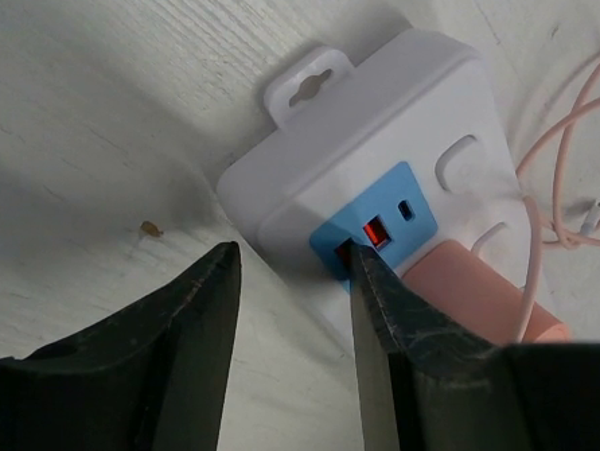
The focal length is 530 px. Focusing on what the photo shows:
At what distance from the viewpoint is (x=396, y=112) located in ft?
0.45

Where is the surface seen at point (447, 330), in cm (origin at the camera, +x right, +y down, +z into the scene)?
(2.4, 1.7, 8.6)

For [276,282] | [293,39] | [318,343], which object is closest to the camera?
[293,39]

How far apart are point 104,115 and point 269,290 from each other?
0.273 feet

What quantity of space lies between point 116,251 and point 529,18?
0.497ft

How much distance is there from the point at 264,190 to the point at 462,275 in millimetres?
66

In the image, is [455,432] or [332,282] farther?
[332,282]

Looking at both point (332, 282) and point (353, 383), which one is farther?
point (353, 383)

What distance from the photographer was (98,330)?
0.09 meters

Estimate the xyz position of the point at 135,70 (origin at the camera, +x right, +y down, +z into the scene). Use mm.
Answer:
(-39, -37, 125)

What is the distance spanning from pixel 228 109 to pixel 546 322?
0.351 feet

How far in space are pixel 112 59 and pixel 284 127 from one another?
0.161ft

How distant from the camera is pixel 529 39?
177mm

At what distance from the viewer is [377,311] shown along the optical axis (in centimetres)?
9.5

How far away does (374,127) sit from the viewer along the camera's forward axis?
0.14 meters

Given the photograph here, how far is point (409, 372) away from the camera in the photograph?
0.06m

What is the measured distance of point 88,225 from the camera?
5.55 inches

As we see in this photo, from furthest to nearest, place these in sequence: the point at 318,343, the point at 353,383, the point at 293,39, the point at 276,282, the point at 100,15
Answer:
the point at 353,383 > the point at 318,343 > the point at 276,282 > the point at 293,39 > the point at 100,15

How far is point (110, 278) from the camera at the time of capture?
152mm

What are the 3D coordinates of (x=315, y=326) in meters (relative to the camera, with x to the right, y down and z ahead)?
(0.006, 0.038, 0.205)

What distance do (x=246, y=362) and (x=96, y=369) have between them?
0.14m

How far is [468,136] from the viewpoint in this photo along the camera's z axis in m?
0.15

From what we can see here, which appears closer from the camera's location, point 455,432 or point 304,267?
point 455,432
